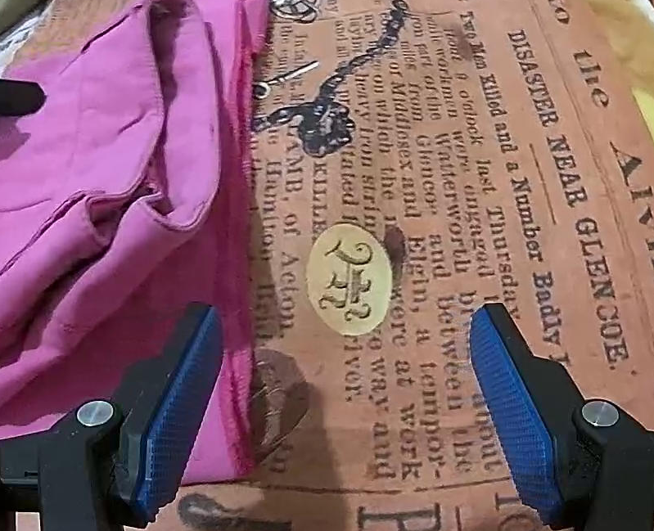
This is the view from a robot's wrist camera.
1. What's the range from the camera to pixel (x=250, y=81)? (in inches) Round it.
9
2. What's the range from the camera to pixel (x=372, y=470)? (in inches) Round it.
6
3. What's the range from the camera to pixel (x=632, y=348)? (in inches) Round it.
6
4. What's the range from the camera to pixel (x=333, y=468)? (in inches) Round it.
6
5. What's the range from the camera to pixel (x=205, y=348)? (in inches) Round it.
4
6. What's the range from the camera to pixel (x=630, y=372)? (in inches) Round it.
6
